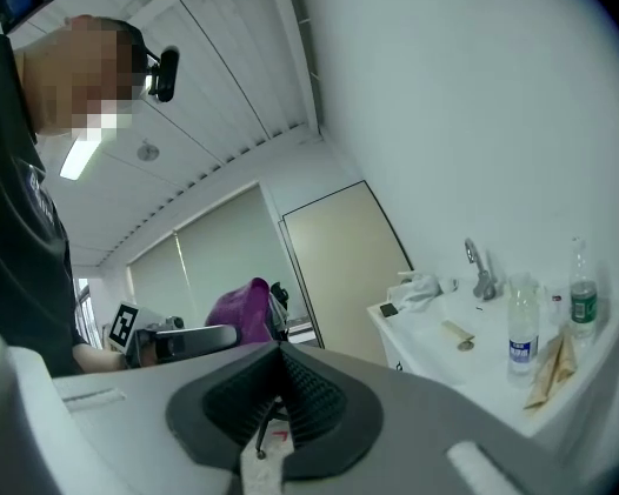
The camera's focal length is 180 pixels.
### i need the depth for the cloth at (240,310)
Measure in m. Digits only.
0.19

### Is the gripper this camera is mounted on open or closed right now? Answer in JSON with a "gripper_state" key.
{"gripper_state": "closed"}

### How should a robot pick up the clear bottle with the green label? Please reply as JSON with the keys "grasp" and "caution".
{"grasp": "close the jaws around the sides of the bottle's body and lift it straight up", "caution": "squeeze gently, since a thin plastic bottle can crumple, and avoid knocking over things beside it"}

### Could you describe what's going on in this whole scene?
This is a tilted, wide-angle view of a white-walled room with a ribbed ceiling and a lit ceiling lamp. A person in dark clothes, with a blurred face and a device strapped to their head, stands on the left holding a piece of equipment with a black-and-white square marker. On the right is a white basin with a faucet, with bottles and a few other items on and around it, and a beige door and something purple are visible further back.

